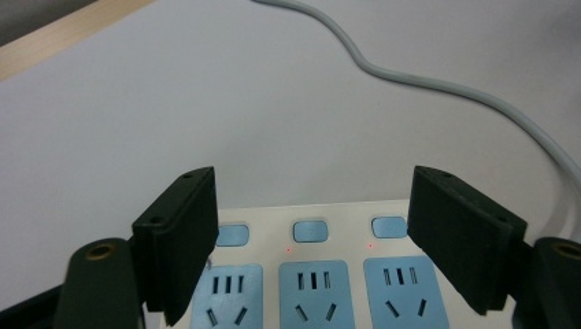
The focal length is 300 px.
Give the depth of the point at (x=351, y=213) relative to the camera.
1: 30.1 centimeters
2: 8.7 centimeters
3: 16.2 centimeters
3
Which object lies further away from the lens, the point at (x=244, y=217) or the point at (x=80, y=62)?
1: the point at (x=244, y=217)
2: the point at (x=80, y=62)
2
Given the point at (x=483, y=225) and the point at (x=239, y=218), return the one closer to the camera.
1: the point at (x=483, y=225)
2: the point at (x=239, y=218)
1
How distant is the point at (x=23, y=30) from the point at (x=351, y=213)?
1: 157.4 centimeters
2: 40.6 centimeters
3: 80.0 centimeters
2
